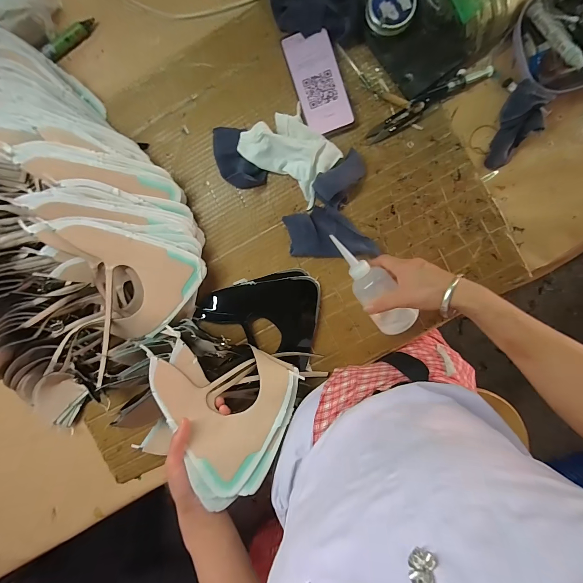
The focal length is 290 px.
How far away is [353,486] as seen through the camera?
236mm

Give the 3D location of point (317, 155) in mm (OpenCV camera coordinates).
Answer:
(40, -209, 450)

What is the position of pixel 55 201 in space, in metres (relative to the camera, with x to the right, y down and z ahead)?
(-0.330, -0.126, 0.407)

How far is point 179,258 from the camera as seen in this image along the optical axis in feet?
1.512

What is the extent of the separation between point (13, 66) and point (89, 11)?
16.4cm

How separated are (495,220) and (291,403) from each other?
432 mm

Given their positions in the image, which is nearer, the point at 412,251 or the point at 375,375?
the point at 375,375

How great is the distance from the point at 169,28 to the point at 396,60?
0.378 m

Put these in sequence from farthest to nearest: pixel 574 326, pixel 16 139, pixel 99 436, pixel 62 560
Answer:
pixel 574 326 → pixel 62 560 → pixel 99 436 → pixel 16 139

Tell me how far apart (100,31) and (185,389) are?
24.05 inches

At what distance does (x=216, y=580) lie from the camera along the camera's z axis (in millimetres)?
348

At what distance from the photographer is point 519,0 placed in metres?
0.404

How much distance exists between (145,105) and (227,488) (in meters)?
0.601

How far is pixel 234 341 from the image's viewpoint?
51.1 centimetres

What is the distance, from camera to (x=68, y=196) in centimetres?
41.3

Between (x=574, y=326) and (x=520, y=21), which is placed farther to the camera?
(x=574, y=326)

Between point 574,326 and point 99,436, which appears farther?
point 574,326

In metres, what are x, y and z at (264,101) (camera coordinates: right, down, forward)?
(-0.044, -0.308, 0.473)

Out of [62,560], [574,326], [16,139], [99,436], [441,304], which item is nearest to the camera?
[441,304]

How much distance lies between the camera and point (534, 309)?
1197 millimetres

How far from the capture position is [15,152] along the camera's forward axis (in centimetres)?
39.3

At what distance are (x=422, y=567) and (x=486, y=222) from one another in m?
0.467

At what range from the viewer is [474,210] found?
1.525 ft
